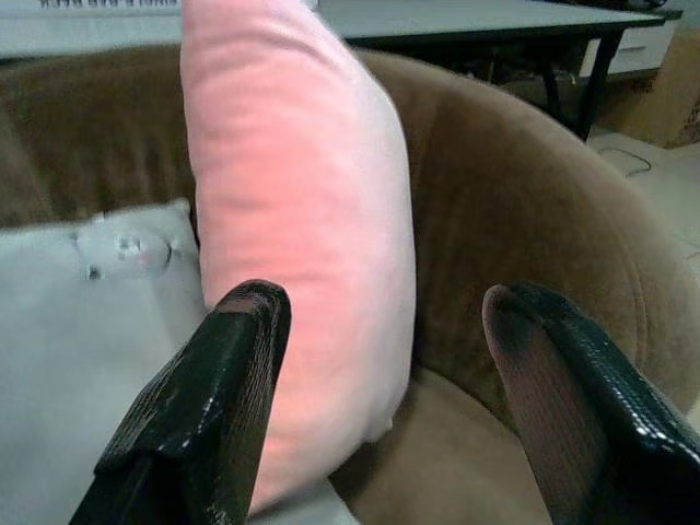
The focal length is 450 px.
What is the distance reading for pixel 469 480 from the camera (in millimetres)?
453

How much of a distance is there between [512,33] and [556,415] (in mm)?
905

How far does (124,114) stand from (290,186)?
30.1cm

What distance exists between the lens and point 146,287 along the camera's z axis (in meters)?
0.38

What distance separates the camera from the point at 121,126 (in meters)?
0.50

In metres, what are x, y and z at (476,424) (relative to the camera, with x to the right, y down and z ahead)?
(0.146, 0.187, 0.519)

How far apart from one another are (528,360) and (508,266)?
1.345ft

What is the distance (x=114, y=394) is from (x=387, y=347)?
19.9 cm

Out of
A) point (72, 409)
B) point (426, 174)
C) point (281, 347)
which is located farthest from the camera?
point (426, 174)

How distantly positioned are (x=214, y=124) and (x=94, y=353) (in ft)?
0.61

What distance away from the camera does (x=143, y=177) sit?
0.51 meters

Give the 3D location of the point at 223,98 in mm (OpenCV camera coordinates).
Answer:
(-90, -117, 322)

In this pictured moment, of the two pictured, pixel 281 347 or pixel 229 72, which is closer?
pixel 281 347

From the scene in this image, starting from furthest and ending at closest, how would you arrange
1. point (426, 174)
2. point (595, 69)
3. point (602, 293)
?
point (595, 69) → point (426, 174) → point (602, 293)

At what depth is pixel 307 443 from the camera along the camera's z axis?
0.987 ft

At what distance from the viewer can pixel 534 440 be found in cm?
8.1

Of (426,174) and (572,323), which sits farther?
(426,174)

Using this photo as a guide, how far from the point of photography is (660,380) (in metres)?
0.41

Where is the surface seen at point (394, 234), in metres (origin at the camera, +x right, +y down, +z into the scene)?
(0.036, -0.023, 0.371)

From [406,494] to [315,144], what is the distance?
1.105 feet

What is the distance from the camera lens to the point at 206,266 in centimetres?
34.3

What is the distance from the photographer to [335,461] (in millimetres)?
322

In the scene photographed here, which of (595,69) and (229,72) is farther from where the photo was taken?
(595,69)
